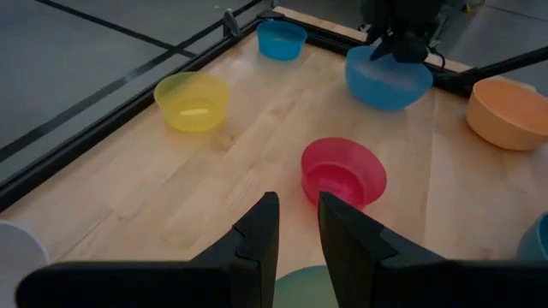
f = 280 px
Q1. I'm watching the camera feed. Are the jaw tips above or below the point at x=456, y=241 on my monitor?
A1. above

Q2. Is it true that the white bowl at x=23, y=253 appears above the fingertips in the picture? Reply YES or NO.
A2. NO

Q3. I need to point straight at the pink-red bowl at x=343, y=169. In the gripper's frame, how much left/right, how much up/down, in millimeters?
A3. right 95, down 112

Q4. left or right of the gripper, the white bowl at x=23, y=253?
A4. left

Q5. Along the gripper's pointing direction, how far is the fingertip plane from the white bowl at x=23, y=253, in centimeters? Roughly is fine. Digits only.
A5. 12

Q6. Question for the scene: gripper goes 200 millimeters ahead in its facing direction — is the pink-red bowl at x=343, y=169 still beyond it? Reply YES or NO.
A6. YES

